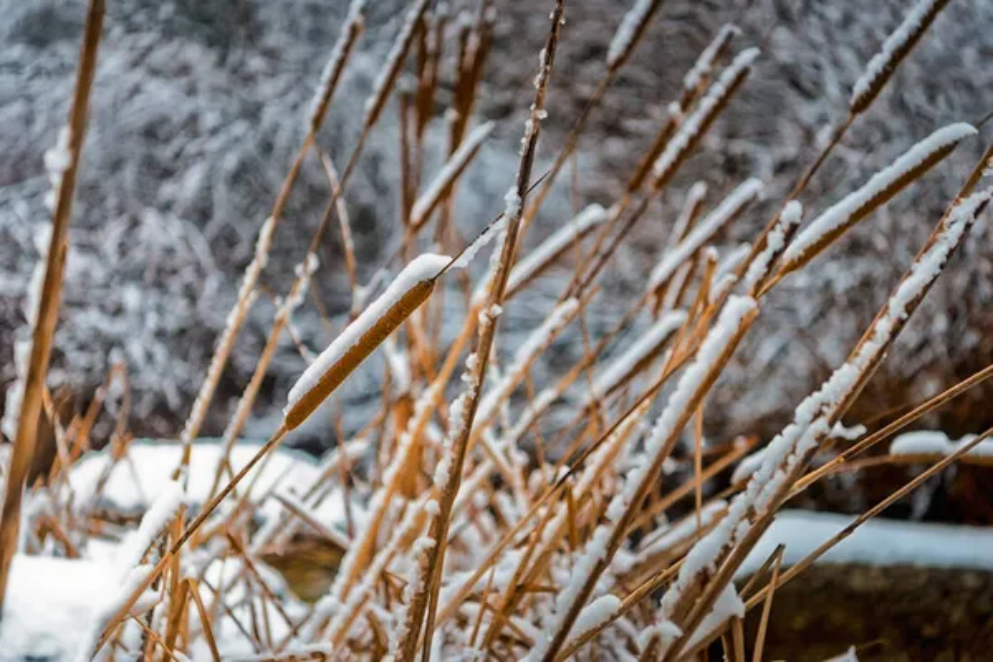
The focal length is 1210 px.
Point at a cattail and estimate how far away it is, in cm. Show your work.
Location: (873, 194)
Edges: (781, 267), (969, 124)
Apparent size = √((969 − 781)² + (267 − 124)²) = 236 px
Physical size ≈ 18.0 cm
Depth = focal length × physical size / apparent size = 1210 × 18.0 / 236 = 92.3 cm
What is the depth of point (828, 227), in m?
0.920
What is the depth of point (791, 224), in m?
0.961
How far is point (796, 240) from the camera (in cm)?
94.3
